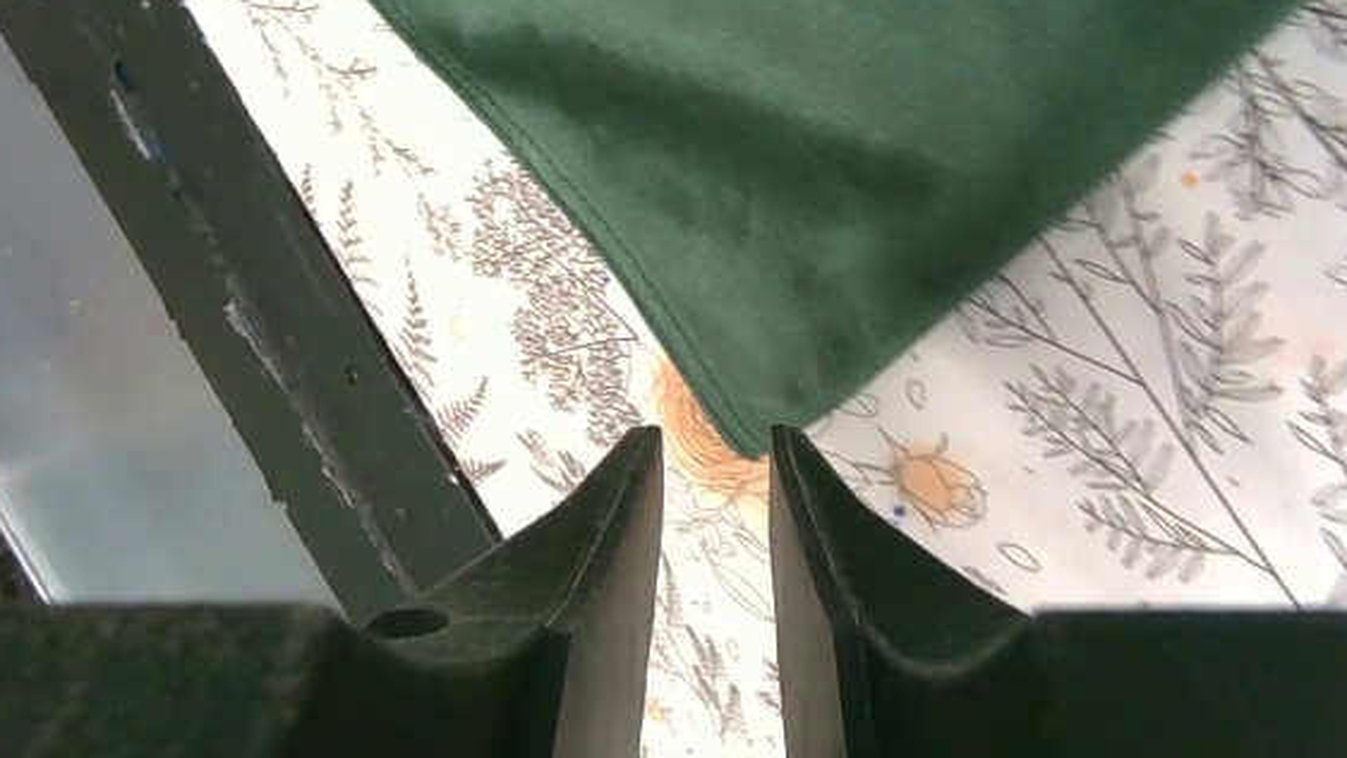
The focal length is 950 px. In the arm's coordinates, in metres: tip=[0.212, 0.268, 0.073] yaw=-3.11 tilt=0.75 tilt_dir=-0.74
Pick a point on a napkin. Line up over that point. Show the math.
Napkin: at (866, 53)
Where the gripper would land: (865, 340)
Offset right in the image ≈ -0.003 m
Offset up in the image ≈ 0.055 m
Image right, in the arm's axes = (cos(yaw), sin(yaw)) = (cos(-3.11), sin(-3.11)) = (-1.000, -0.032)
Image up, in the arm's axes = (-sin(yaw), cos(yaw)) = (0.032, -1.000)
Move = offset right * image right + offset up * image up = -0.003 * (-1.000, -0.032) + 0.055 * (0.032, -1.000) = (0.005, -0.055) m
Target = tip + move = (0.212, 0.268) + (0.005, -0.055) = (0.217, 0.213) m
Distance to move = sqrt(0.005^2 + (-0.055)^2) = 0.055 m
Lined up already (within 0.02 m)? 0.055 >= 0.02, so no
